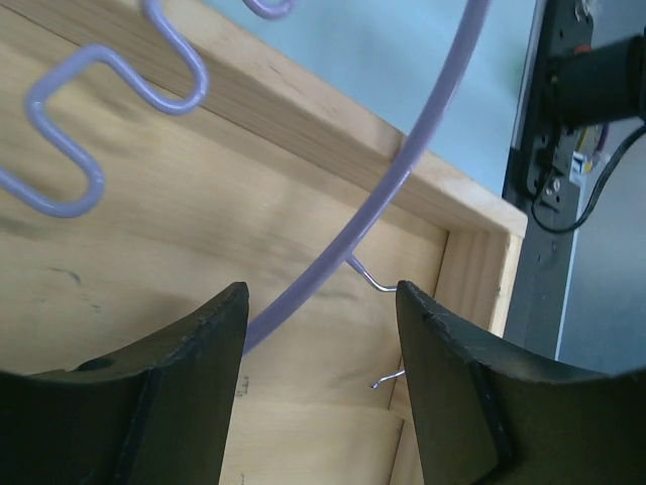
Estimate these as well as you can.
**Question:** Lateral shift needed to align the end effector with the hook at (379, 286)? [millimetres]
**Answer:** Right: 34 mm

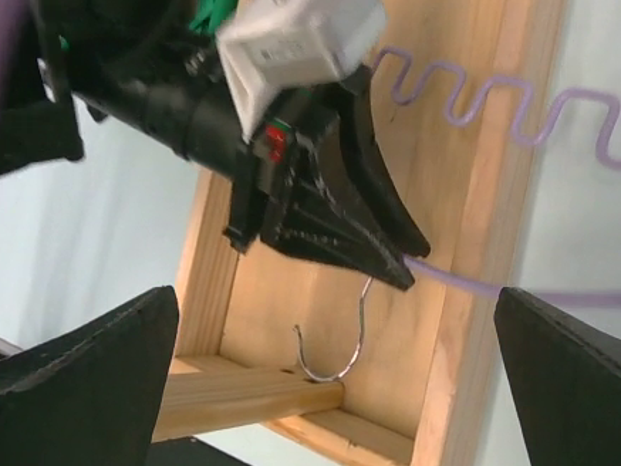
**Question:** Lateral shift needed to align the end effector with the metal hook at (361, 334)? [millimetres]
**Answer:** Right: 16 mm

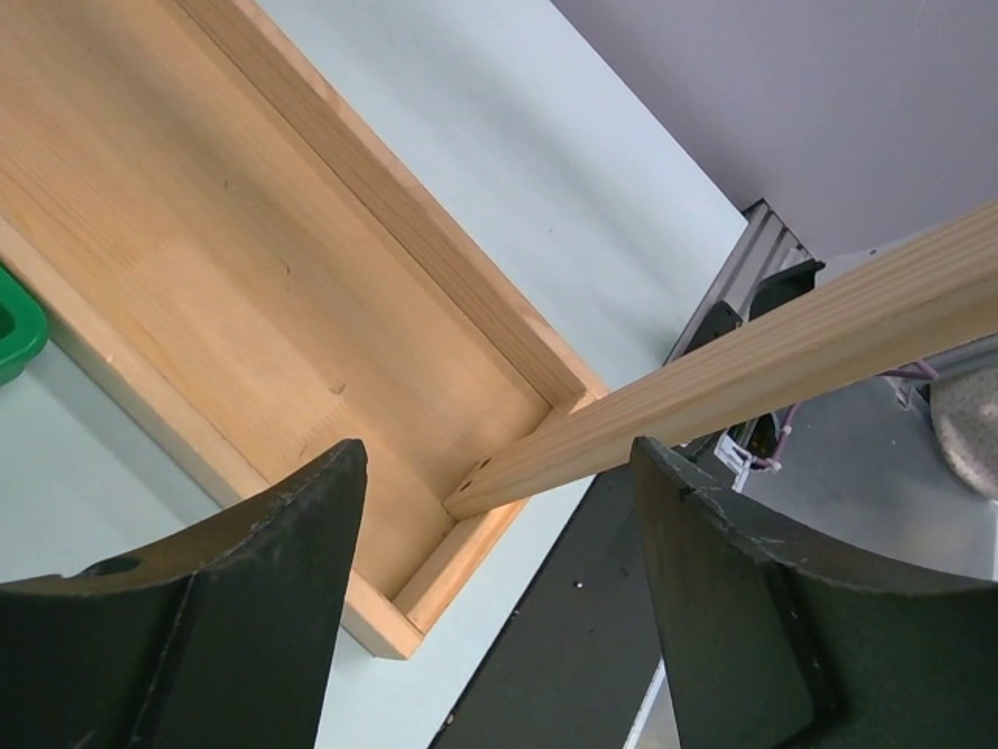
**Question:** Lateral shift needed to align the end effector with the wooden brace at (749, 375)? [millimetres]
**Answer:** Right: 86 mm

